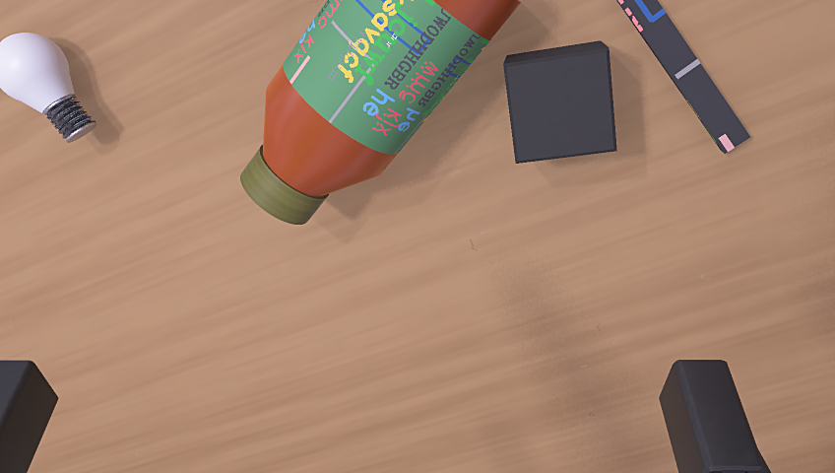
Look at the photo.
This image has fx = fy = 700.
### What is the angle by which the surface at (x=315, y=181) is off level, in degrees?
42

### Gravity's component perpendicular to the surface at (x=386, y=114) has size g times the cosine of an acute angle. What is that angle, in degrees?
35

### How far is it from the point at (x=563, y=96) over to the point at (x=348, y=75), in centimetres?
6.9

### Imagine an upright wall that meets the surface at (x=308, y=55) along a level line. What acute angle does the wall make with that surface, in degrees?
48

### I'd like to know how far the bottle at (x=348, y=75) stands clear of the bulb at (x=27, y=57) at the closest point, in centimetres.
6.8

